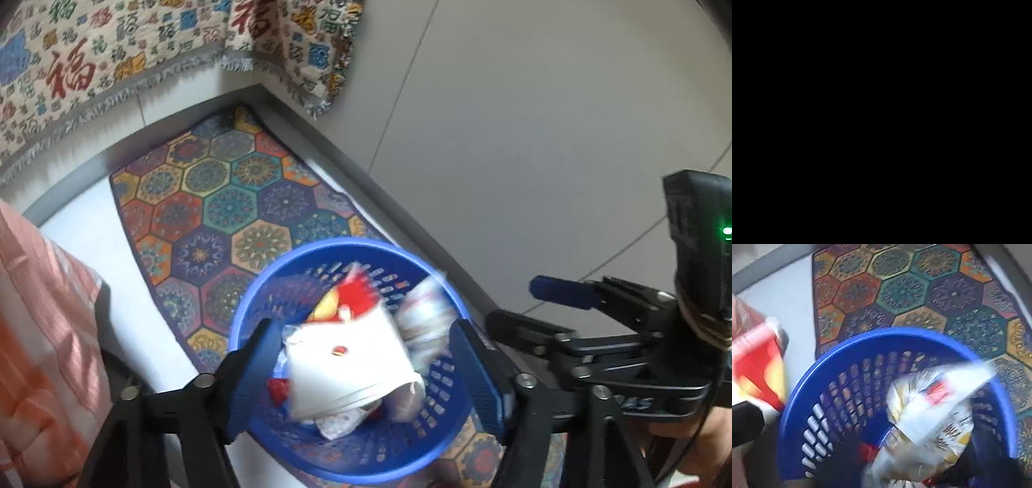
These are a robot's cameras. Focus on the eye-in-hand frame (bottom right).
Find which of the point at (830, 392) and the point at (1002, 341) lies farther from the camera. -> the point at (1002, 341)
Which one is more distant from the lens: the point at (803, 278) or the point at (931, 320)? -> the point at (803, 278)
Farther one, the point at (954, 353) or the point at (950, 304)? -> the point at (950, 304)
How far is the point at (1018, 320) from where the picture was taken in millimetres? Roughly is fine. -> 515 millimeters
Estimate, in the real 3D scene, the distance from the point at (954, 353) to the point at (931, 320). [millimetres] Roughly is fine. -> 335 millimeters
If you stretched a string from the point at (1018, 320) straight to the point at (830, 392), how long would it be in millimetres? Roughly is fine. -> 420 millimeters
